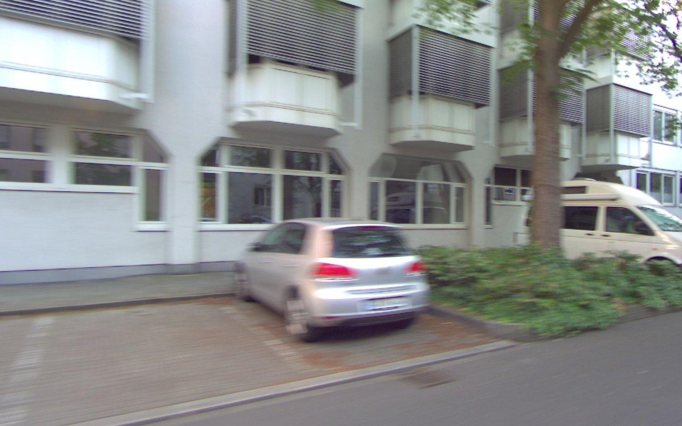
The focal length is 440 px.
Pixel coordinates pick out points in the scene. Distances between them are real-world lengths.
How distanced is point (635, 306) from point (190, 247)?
343 inches

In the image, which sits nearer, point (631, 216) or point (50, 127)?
point (50, 127)

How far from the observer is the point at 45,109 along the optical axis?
8.58 m

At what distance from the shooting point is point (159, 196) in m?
9.74

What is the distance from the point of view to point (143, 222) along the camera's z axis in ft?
31.8

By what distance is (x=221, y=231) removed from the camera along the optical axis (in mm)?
10523

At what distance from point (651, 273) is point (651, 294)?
53cm

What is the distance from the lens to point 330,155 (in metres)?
13.8

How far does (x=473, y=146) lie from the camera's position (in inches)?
569

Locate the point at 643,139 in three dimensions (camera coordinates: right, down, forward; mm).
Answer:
(14027, -3273, 19974)

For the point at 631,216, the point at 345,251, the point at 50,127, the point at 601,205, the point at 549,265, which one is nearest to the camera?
the point at 345,251

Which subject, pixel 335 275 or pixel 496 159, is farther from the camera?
pixel 496 159

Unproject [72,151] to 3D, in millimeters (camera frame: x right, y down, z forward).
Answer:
(-5527, -1215, 9051)

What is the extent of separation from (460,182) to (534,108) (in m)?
7.16

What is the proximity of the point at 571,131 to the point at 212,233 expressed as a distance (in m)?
14.4

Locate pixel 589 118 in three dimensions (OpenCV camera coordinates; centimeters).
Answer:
(964, -353, 1676)

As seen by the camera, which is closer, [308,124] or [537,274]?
[537,274]

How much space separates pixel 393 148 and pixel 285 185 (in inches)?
209

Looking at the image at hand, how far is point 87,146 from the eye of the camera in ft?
30.1

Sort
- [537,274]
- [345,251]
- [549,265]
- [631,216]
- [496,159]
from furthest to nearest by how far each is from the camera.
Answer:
[496,159] > [631,216] > [549,265] > [537,274] > [345,251]

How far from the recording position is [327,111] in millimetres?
10373

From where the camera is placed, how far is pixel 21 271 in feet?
28.1

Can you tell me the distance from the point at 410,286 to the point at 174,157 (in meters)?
6.61
